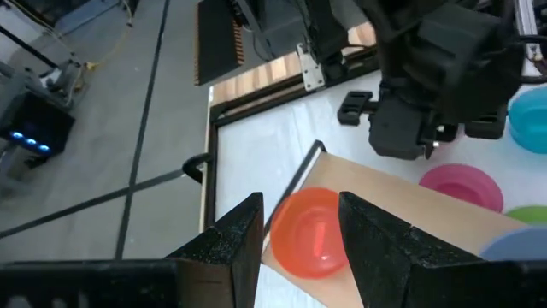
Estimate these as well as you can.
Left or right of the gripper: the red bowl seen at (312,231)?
Right
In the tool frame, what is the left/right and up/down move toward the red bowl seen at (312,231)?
Right by 3.8 centimetres; down by 16.8 centimetres
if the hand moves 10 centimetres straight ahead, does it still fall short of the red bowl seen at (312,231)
Yes
